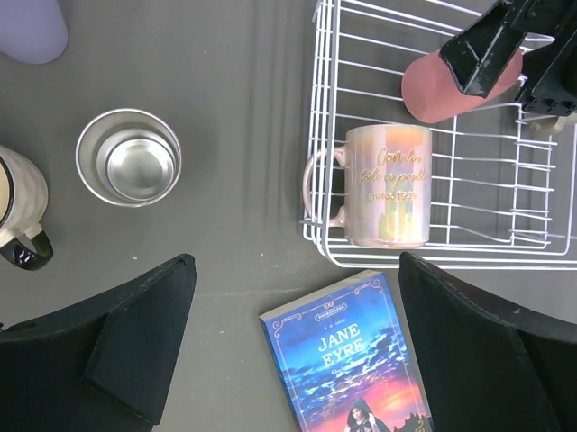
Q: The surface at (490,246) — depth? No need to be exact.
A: 0.48 meters
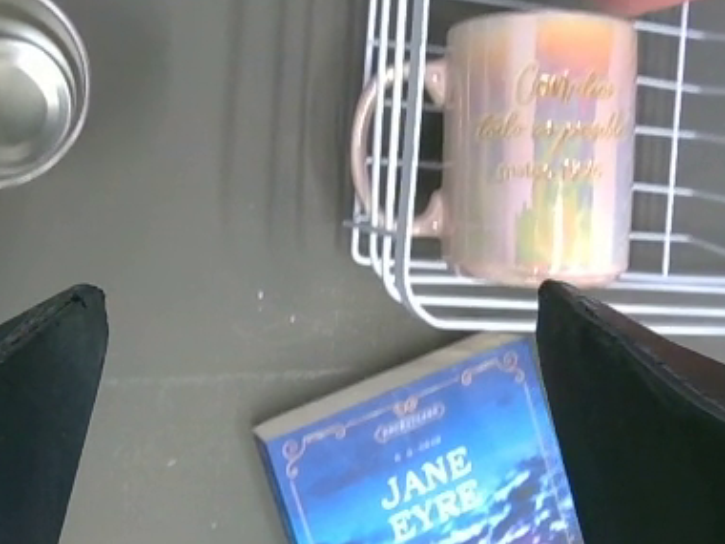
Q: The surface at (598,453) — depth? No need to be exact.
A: 0.12 meters
